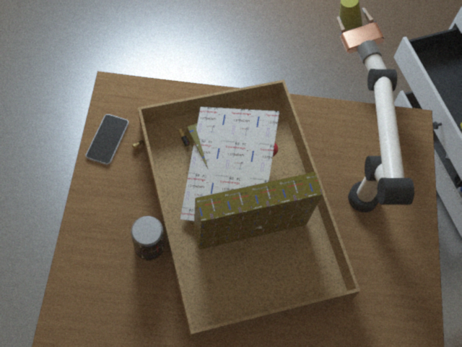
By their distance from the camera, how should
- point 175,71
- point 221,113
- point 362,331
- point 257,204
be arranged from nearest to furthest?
point 257,204, point 362,331, point 221,113, point 175,71

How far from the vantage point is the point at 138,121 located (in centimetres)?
169.8

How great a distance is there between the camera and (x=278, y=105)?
1744 millimetres

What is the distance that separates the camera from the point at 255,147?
5.107ft

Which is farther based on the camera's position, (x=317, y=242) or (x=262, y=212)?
(x=317, y=242)

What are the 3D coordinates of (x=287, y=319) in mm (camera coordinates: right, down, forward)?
(134, 345, 1483)

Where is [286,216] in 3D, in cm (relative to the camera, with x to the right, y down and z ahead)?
(13.0, 10.1, 148.2)

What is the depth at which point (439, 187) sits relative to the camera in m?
2.46

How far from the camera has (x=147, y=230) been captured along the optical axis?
56.89 inches

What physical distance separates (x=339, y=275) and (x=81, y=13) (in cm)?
182.9

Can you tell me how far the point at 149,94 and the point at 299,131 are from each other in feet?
1.41

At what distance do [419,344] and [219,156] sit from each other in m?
0.66

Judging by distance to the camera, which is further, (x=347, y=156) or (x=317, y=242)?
(x=347, y=156)

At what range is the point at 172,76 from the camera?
2666 millimetres

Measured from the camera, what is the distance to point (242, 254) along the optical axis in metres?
1.55

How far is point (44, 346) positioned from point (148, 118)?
2.063 ft

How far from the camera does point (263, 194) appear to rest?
54.86 inches
